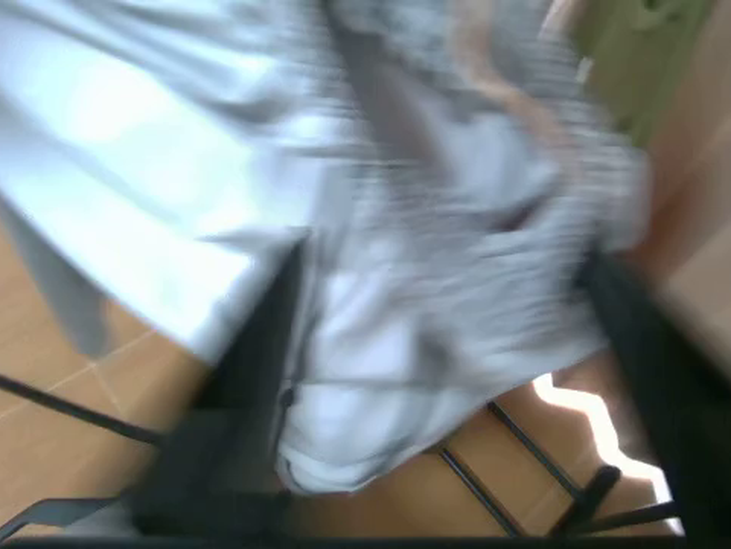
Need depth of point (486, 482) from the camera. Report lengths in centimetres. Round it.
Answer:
Approx. 101 centimetres
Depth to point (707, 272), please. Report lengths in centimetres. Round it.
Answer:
Approx. 67 centimetres
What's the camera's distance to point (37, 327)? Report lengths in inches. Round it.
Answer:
Approx. 45 inches
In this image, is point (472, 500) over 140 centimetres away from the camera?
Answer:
No
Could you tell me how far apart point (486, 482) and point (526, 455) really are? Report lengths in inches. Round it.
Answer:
Approx. 4 inches
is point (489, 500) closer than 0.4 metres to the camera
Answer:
No
